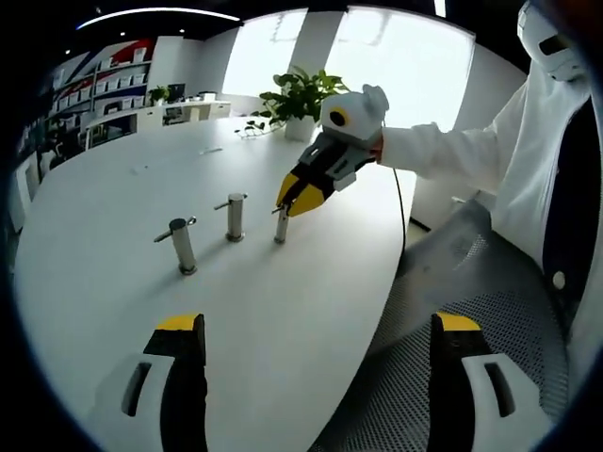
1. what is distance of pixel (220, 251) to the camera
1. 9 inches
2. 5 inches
1.
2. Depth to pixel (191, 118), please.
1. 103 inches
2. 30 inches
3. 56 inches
1.
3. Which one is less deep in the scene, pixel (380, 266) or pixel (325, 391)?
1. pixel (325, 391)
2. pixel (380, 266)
1.
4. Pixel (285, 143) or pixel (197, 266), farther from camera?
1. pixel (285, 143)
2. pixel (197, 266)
1.
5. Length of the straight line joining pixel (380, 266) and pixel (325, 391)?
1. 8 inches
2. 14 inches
1.
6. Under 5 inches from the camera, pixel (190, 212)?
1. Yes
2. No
2.
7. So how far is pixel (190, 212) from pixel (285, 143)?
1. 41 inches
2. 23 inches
2.
